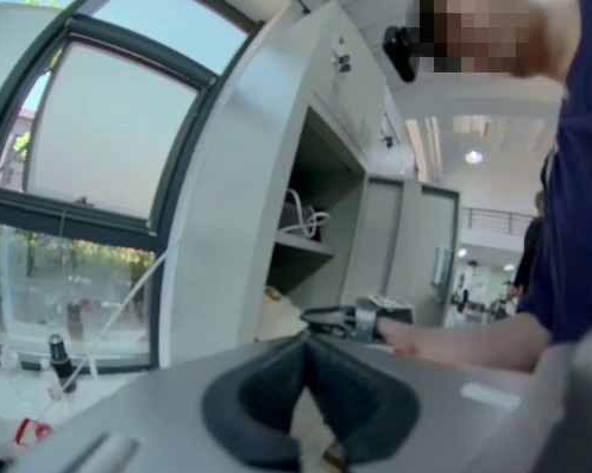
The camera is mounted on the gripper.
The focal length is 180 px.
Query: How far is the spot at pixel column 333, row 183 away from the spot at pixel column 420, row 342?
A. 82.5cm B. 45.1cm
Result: B
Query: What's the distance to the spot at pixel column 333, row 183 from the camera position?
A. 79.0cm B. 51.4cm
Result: B
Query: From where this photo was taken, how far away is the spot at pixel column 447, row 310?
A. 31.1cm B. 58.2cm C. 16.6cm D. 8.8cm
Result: A
